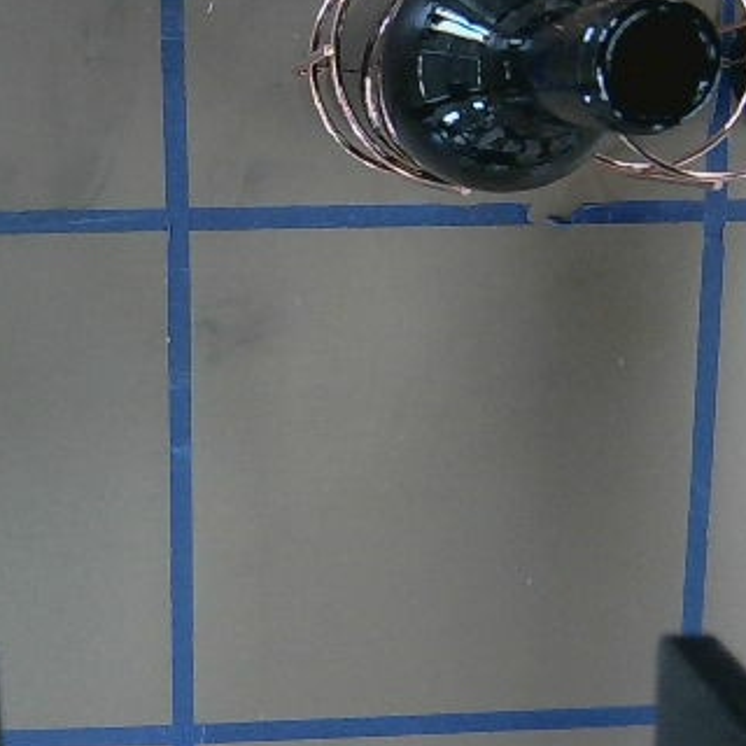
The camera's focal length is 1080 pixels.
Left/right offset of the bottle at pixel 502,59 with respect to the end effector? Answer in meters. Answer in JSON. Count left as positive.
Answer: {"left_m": -0.055}
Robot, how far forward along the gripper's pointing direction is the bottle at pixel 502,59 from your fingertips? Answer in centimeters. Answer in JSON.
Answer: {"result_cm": 12.8}
